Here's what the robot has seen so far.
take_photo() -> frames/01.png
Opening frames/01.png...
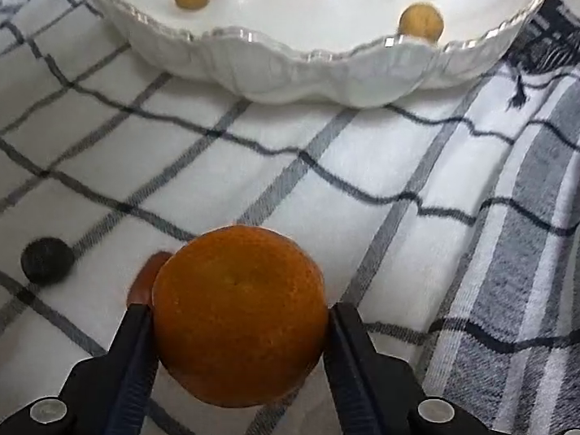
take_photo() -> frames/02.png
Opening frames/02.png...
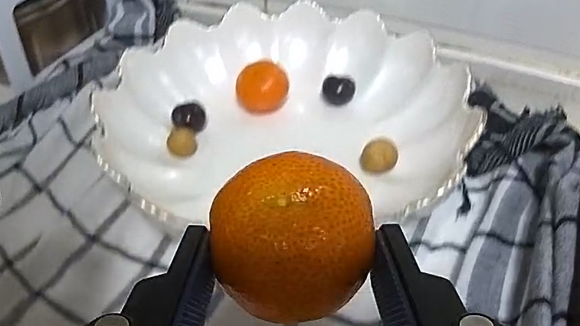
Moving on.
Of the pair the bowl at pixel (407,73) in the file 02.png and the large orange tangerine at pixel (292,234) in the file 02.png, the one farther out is the bowl.
